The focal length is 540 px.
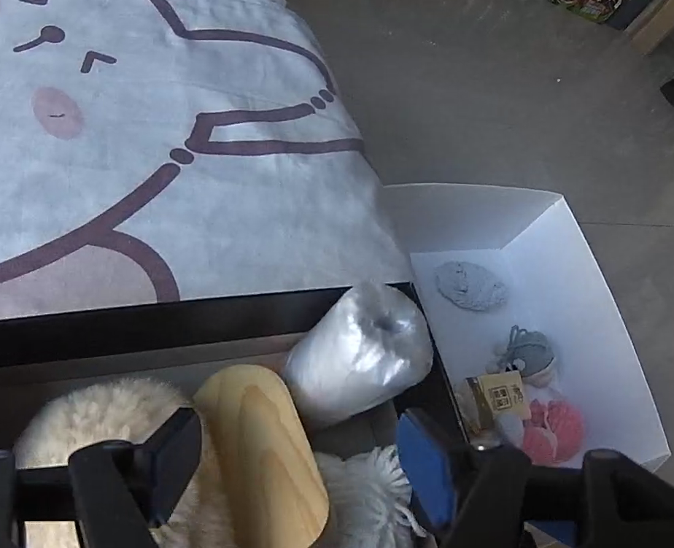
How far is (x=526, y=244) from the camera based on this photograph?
1.964 ft

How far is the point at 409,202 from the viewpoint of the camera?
0.48m

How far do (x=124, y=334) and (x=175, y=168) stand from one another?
0.436 ft

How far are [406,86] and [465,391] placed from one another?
495 millimetres

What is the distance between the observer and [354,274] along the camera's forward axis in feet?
1.03

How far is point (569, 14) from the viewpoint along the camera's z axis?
52.51 inches

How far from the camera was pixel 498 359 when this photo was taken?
1.821ft

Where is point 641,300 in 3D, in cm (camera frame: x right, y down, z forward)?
(48.1, 3.9, 76.2)

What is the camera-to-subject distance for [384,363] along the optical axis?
19.9cm

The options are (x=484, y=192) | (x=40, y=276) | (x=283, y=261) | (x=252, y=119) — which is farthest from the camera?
(x=484, y=192)

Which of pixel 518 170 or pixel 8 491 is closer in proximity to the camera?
pixel 8 491

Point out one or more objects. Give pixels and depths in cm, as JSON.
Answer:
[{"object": "wooden block", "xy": [264, 465], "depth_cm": 19.2}]

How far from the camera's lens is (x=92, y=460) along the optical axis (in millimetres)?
86

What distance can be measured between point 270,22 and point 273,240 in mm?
210

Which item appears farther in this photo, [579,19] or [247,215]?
[579,19]

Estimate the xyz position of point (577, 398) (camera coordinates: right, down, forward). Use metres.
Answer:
(0.262, 0.133, 0.540)

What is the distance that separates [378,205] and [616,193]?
72.6 cm

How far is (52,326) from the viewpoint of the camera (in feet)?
0.57
